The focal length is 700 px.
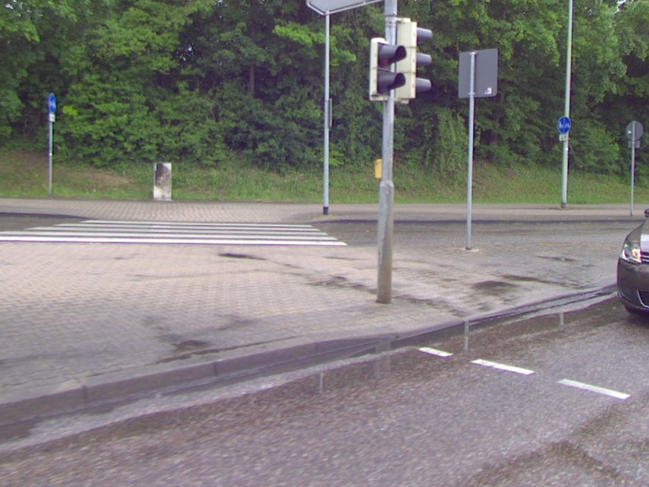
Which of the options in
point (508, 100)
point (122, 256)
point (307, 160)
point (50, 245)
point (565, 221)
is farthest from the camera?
point (508, 100)

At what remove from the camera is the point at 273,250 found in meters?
10.9

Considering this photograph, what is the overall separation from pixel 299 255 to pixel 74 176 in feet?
49.7

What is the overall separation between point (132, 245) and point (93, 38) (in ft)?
49.4

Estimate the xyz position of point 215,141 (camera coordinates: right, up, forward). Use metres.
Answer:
(-4.00, 3.59, 25.13)

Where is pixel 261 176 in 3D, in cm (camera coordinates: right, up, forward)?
(-228, 232, 2507)

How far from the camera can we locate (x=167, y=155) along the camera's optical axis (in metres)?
24.7

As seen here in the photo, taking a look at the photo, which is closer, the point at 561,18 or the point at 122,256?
the point at 122,256

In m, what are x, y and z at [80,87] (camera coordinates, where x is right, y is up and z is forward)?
(-8.36, 5.11, 23.15)

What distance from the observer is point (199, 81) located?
24528mm

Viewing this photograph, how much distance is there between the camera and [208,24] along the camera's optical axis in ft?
80.6

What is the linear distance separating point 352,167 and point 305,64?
4440 mm

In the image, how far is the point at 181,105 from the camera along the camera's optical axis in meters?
24.4

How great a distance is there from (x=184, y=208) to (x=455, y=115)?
1337cm

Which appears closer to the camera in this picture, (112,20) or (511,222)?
(511,222)

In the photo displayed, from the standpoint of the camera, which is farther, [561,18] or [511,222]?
[561,18]

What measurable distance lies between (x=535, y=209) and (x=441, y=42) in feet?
22.7

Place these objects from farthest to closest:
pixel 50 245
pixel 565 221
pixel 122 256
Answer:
pixel 565 221
pixel 50 245
pixel 122 256

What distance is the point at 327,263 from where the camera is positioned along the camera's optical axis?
32.7 ft

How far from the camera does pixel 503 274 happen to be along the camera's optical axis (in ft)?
31.4

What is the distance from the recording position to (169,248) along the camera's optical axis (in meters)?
10.8

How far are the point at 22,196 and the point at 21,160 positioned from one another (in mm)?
4138

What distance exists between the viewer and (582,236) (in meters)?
15.4
